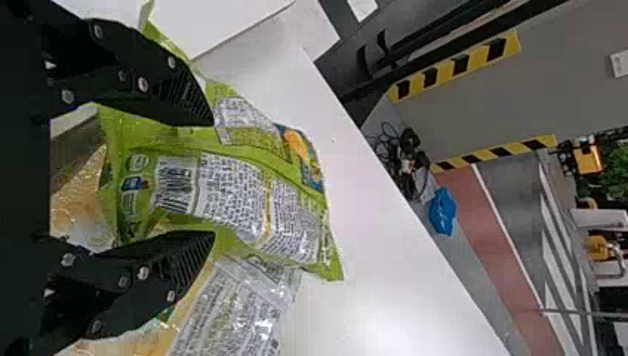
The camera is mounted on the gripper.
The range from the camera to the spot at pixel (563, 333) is 4.61m.
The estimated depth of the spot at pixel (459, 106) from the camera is 2.02m.
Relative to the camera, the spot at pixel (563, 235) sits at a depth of 6.49m.
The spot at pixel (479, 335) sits 0.71m from the camera.
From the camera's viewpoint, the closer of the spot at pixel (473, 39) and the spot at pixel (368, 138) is the spot at pixel (473, 39).
